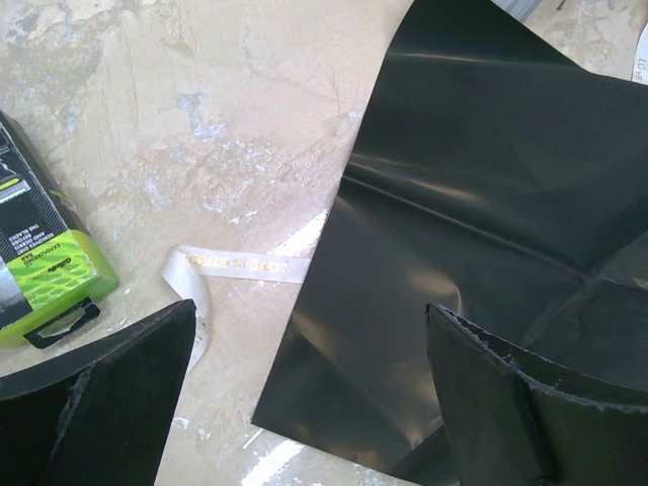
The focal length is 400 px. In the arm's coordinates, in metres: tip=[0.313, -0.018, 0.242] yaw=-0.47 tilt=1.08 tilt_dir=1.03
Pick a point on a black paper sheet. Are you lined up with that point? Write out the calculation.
Black paper sheet: at (491, 201)
Where the gripper would land if lowered vertically: (284, 328)
Offset right in the image ≈ 0.222 m
Offset up in the image ≈ 0.136 m
Image right, in the arm's axes = (cos(yaw), sin(yaw)) = (cos(-0.47), sin(-0.47)) = (0.892, -0.453)
Image up, in the arm's axes = (-sin(yaw), cos(yaw)) = (0.453, 0.892)
Move = offset right * image right + offset up * image up = 0.222 * (0.892, -0.453) + 0.136 * (0.453, 0.892) = (0.260, 0.021) m
Goal = tip + move = (0.313, -0.018) + (0.260, 0.021) = (0.573, 0.003) m
Length of the move = sqrt(0.260^2 + 0.021^2) = 0.261 m
Lined up (within 0.02 m)? 0.261 >= 0.02, so no
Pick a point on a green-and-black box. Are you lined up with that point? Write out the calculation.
Green-and-black box: at (55, 270)
Where the gripper would land if lowered vertically: (284, 328)
Offset right in the image ≈ -0.177 m
Offset up in the image ≈ 0.039 m
Image right, in the arm's axes = (cos(yaw), sin(yaw)) = (cos(-0.47), sin(-0.47)) = (0.892, -0.453)
Image up, in the arm's axes = (-sin(yaw), cos(yaw)) = (0.453, 0.892)
Move = offset right * image right + offset up * image up = -0.177 * (0.892, -0.453) + 0.039 * (0.453, 0.892) = (-0.140, 0.115) m
Goal = tip + move = (0.313, -0.018) + (-0.140, 0.115) = (0.173, 0.097) m
Length of the move = sqrt((-0.140)^2 + 0.115^2) = 0.181 m
Lined up (within 0.02 m)? 0.181 >= 0.02, so no
